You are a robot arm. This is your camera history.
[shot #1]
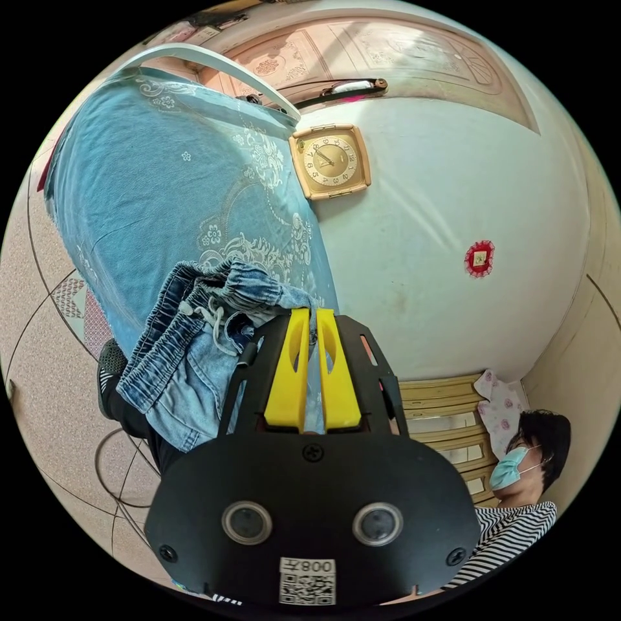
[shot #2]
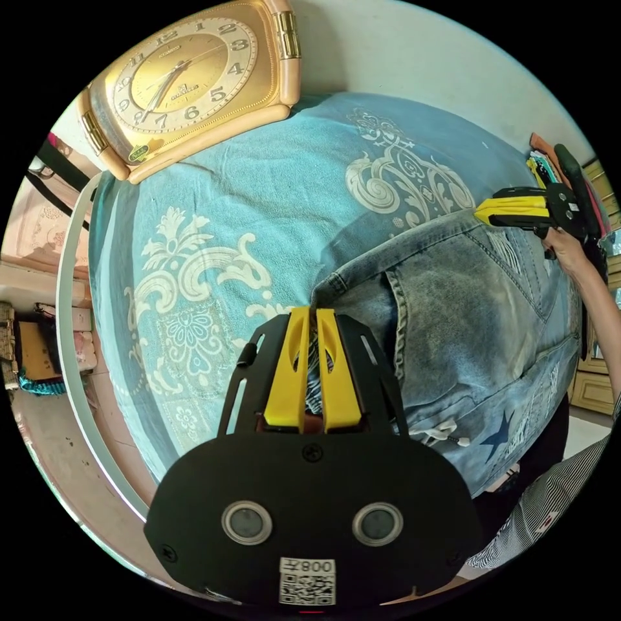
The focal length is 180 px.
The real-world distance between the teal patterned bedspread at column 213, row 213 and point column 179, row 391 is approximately 11 inches.
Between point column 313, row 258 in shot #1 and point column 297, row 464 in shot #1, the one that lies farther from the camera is point column 313, row 258 in shot #1.
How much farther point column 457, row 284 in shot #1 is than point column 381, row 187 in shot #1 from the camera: 10 inches.
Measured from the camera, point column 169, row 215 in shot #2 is 9 inches away.
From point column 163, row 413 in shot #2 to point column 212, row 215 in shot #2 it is 14 inches.
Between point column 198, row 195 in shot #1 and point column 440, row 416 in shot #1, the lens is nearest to point column 198, row 195 in shot #1.
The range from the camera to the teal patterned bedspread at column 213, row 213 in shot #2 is 9 inches.
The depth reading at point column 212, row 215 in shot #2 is 9 inches.
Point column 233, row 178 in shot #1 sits 16 inches from the camera.
